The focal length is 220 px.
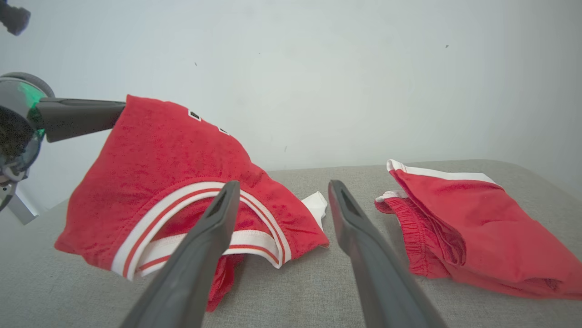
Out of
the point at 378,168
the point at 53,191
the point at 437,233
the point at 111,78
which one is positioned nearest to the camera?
the point at 437,233

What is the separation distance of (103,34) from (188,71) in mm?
234

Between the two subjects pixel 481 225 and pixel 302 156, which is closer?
pixel 481 225

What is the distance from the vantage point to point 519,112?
48.7 centimetres

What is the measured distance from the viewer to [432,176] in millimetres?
257

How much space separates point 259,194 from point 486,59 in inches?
22.23

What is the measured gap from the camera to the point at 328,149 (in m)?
0.59

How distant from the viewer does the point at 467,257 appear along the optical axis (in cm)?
16.7

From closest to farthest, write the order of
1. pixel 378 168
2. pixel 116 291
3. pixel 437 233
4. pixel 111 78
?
pixel 437 233 → pixel 116 291 → pixel 378 168 → pixel 111 78

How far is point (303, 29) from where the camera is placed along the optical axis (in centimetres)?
47.9

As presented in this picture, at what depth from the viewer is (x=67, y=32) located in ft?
1.78

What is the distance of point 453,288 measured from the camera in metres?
0.20

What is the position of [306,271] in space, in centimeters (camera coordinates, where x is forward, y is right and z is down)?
(24.3, 1.8, 12.0)

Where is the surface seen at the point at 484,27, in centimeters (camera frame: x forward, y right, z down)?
(43.4, 40.1, -27.7)

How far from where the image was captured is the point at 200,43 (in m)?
0.52

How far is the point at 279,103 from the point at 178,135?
0.40m

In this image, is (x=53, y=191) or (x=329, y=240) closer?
(x=329, y=240)

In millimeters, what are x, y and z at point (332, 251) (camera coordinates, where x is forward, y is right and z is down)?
(259, 50, 104)

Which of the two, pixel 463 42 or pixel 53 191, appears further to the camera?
pixel 53 191

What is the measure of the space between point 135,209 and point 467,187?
1.065 feet

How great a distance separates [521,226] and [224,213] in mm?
295

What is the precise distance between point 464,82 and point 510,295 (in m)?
0.46

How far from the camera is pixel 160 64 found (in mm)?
548
